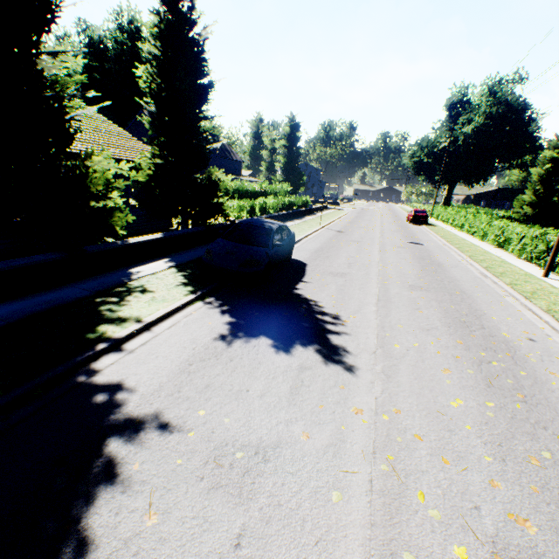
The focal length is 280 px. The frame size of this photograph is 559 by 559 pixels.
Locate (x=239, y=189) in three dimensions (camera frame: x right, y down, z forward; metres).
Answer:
(-4.04, -9.20, 28.44)

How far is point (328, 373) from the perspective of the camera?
4.68 metres

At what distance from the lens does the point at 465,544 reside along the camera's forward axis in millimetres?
2498

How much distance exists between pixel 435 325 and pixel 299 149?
54665mm

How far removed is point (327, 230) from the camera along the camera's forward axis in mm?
21516

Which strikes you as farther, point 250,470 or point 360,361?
point 360,361

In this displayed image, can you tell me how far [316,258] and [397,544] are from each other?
10396 mm

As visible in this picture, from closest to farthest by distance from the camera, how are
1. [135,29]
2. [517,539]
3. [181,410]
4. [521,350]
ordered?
1. [517,539]
2. [181,410]
3. [521,350]
4. [135,29]

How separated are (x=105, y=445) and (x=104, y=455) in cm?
14

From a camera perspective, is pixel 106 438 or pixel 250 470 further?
pixel 106 438

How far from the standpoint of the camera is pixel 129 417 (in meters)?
3.53

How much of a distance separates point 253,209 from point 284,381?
53.9 feet

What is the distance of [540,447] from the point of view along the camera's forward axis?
3.58 metres

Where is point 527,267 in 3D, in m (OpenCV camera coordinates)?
(12.11, -0.58, 13.66)

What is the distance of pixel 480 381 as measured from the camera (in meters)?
4.81

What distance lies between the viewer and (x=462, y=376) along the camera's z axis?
4.91 meters

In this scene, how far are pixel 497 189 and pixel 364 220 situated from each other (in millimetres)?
38084

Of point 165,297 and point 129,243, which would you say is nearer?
point 165,297

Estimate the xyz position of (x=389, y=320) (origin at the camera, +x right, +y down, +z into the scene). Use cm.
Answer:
(269, 100, 687)

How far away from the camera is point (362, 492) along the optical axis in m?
2.86

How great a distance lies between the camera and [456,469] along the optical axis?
3.19 meters

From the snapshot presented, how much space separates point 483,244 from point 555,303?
1293 cm

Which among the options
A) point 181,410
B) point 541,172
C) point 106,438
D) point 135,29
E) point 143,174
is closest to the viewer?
point 106,438
